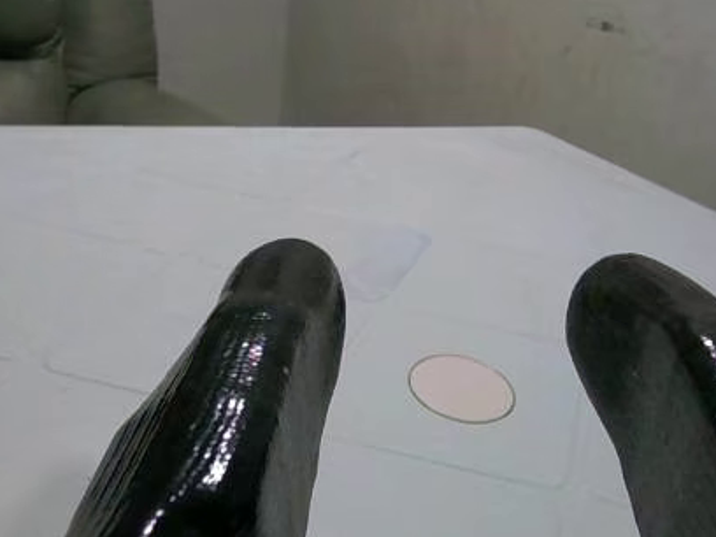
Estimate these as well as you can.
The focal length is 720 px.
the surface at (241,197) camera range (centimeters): 49.8
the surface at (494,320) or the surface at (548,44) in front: surface at (494,320)
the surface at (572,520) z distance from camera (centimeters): 26.3
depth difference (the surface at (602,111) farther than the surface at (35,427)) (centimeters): 60.4
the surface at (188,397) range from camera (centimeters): 6.5
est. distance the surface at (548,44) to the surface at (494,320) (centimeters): 66.9
